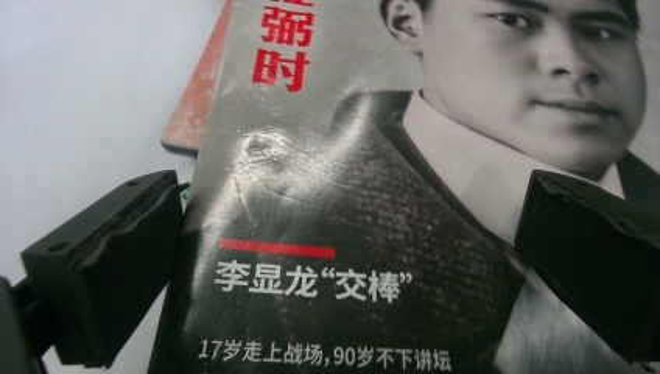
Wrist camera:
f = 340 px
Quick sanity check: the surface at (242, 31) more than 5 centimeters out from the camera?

Yes.

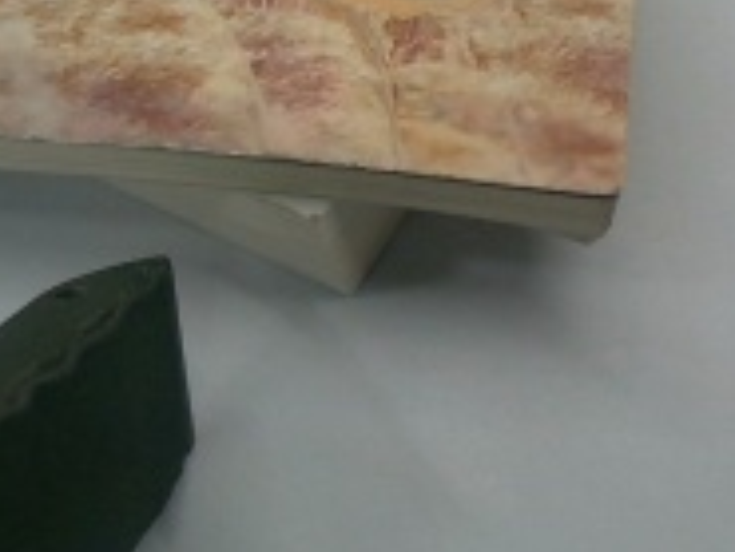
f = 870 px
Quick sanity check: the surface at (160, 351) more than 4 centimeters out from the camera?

Yes.

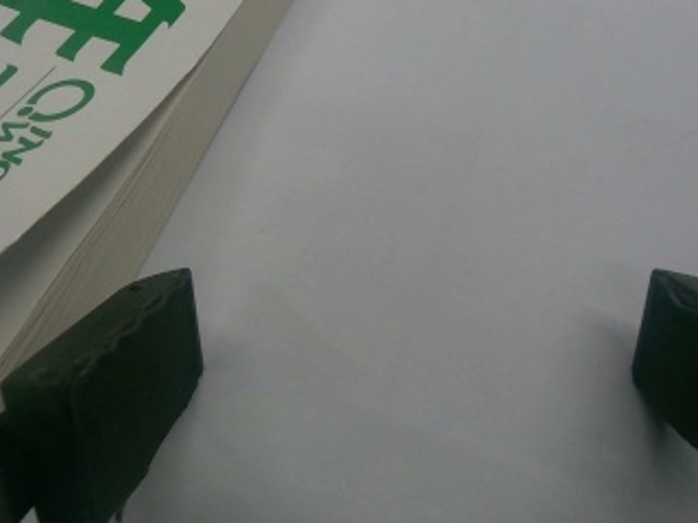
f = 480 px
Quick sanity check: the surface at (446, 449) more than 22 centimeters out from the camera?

No.

